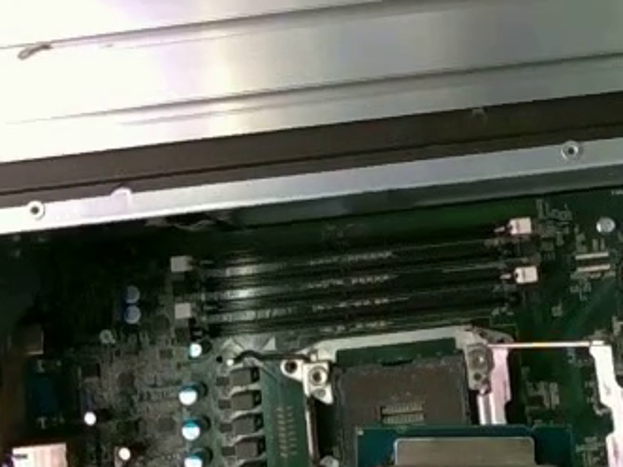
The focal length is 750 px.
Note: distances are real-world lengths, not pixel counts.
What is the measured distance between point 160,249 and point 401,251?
0.11 metres

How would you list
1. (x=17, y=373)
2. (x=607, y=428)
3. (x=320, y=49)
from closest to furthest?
(x=607, y=428)
(x=17, y=373)
(x=320, y=49)

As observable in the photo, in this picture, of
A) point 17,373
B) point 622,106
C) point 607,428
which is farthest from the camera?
point 17,373

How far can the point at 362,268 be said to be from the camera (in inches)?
13.15

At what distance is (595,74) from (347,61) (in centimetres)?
12.3

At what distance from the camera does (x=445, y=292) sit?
32.8 cm

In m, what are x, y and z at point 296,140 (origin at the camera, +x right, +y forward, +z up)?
(-0.003, 0.190, 0.024)

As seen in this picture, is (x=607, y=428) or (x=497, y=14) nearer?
(x=607, y=428)

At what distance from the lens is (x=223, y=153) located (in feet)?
0.63

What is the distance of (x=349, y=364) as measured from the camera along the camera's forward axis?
0.33 meters

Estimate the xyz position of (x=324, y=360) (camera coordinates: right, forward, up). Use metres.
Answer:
(0.007, 0.333, -0.056)

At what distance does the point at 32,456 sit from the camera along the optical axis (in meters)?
0.32

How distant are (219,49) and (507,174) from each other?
9.19 inches

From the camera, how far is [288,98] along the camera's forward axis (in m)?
0.37

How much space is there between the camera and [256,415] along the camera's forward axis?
338 mm

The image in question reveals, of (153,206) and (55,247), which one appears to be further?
(55,247)

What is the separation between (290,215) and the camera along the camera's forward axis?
1.120 feet

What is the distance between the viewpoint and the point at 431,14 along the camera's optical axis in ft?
1.19

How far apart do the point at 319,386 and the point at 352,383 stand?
15 millimetres

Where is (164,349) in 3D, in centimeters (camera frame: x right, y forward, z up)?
(-6.4, 34.8, -5.1)

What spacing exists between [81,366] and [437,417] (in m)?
0.16

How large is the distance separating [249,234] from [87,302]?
0.08 m

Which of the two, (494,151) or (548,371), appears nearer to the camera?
(494,151)
